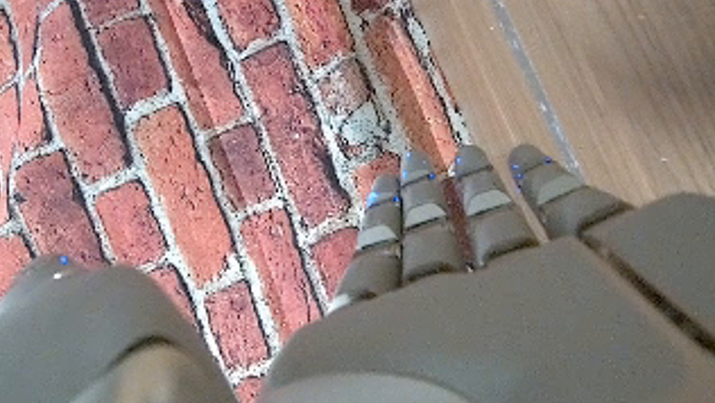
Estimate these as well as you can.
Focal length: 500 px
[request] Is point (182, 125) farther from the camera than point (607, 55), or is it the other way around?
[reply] The farther one is point (182, 125).
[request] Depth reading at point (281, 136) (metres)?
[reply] Close to 0.545 meters.
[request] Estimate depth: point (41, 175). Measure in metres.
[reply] Close to 0.533 meters.
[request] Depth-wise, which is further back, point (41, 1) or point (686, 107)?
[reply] That's point (41, 1).
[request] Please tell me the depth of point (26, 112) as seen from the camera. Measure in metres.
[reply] I'd say 0.542 meters.
